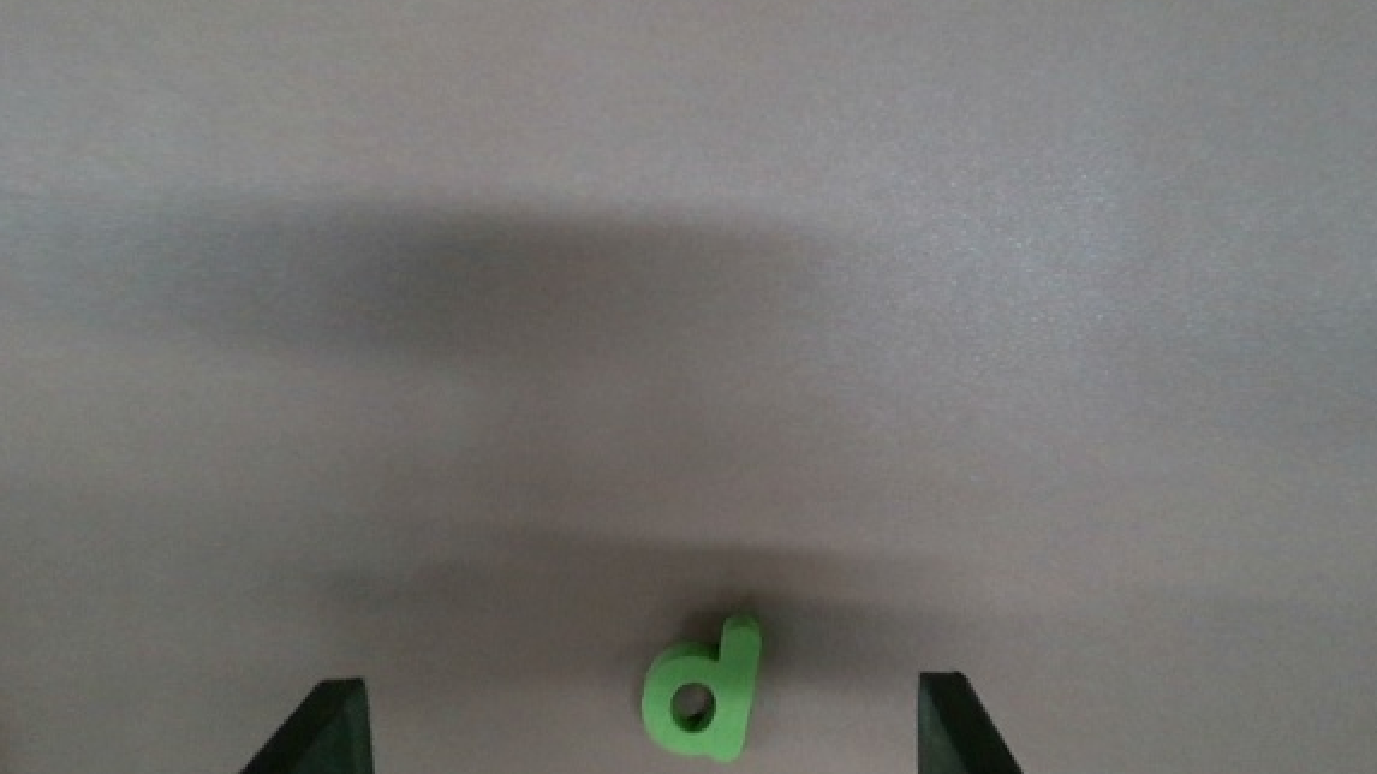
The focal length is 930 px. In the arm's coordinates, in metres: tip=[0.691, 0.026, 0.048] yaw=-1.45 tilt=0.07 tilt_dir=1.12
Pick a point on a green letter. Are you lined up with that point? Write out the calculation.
Green letter: at (719, 671)
Where the gripper would land: (672, 587)
Error right in the picture ≈ 0.011 m
Error up in the picture ≈ -0.017 m
Picture right, in the arm's axes = (cos(yaw), sin(yaw)) = (cos(-1.45), sin(-1.45)) = (0.121, -0.993)
Picture up, in the arm's axes = (-sin(yaw), cos(yaw)) = (0.993, 0.121)
Move = error right × picture right + error up × picture up = 0.011 × (0.121, -0.993) + (-0.017) × (0.993, 0.121) = (-0.016, -0.013) m
Target = tip + move = (0.691, 0.026) + (-0.016, -0.013) = (0.675, 0.013) m
Distance to move = √((-0.016)² + (-0.013)²) = 0.021 m
Lined up (within 0.02 m)? 0.021 ≥ 0.02, so no
